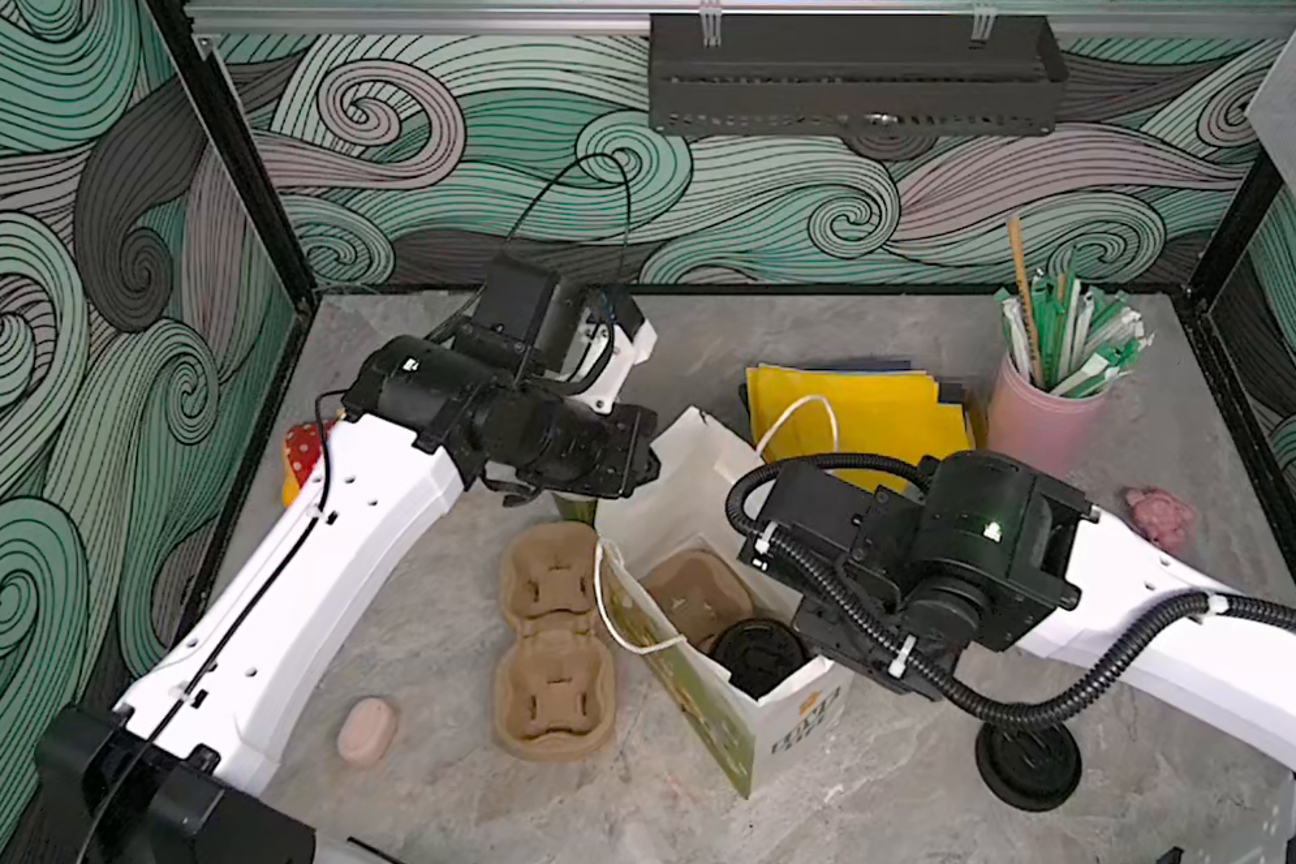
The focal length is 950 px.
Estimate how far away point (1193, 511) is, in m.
1.006
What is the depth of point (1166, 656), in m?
0.414
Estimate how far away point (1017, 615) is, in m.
0.424
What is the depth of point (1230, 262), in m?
1.206
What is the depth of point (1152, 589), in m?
0.421
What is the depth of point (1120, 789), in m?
0.836
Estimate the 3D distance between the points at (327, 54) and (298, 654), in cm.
78.1
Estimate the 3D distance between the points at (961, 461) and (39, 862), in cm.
83.9
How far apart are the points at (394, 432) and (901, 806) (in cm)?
59.2
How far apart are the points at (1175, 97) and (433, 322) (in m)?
0.920
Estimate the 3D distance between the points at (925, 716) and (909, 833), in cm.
10.6
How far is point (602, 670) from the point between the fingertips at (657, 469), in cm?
22.0
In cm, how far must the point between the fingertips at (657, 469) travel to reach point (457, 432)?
27.2
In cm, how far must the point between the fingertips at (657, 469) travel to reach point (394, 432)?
29.0
